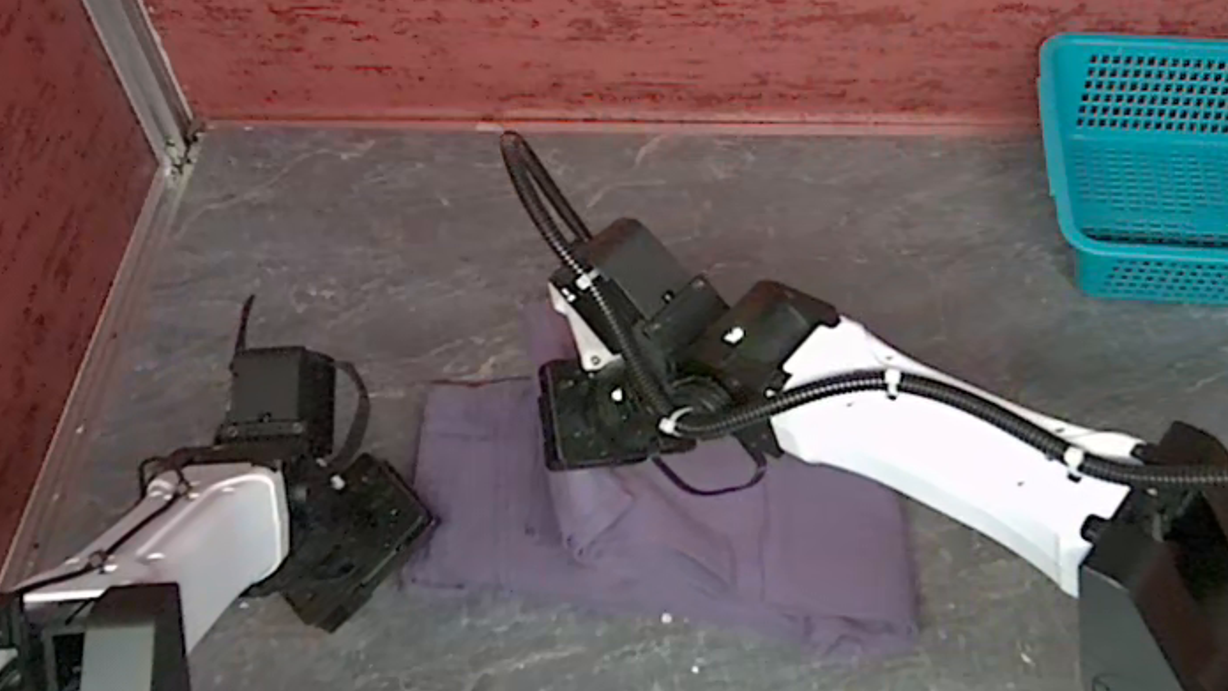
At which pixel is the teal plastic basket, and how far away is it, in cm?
(1182, 170), 120.9 cm
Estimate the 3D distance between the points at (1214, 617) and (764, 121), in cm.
78.7
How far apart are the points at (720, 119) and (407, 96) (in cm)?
30.7
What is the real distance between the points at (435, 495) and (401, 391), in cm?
12.7
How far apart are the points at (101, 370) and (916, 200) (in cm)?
74.3
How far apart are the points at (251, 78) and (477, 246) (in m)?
0.298
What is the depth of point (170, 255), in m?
1.156
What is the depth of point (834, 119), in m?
1.274
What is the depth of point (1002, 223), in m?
1.181
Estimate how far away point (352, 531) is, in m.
0.813
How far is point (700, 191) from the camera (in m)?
1.196
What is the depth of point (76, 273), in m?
1.107
